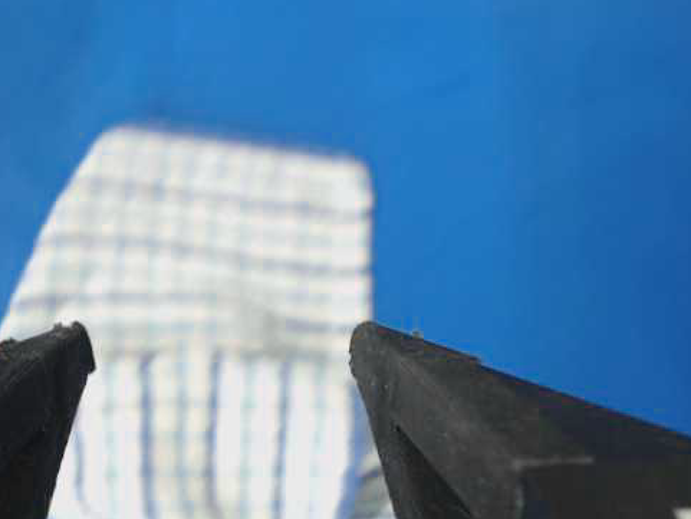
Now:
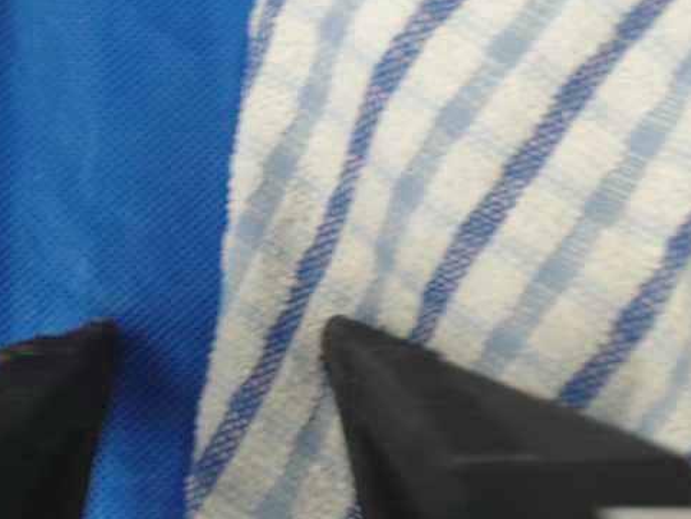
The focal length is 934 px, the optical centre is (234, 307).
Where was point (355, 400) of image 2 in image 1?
on the gripper
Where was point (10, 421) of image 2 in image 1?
on the gripper
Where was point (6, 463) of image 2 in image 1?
on the gripper
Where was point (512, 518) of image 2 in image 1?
on the gripper
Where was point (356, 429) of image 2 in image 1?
on the gripper
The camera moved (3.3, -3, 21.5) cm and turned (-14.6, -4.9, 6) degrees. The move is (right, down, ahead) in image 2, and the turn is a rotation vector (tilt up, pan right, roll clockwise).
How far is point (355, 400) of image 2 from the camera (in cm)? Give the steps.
Same point in image 1: it moves with the camera, so can't triangulate
Depth ≈ 13.8 cm
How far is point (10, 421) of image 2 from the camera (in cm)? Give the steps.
Same point in image 1: it moves with the camera, so can't triangulate
Depth ≈ 10.0 cm
